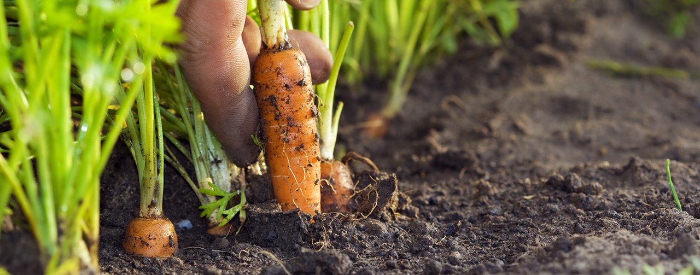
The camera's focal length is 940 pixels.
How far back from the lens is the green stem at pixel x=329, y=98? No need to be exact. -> about 39 cm
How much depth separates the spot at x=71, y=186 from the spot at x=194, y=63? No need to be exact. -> about 6 cm
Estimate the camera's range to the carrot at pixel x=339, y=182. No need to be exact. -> about 39 cm
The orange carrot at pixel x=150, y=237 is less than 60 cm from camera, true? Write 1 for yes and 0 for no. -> 1
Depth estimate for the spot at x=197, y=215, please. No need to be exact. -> about 39 cm
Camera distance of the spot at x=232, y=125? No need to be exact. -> about 36 cm
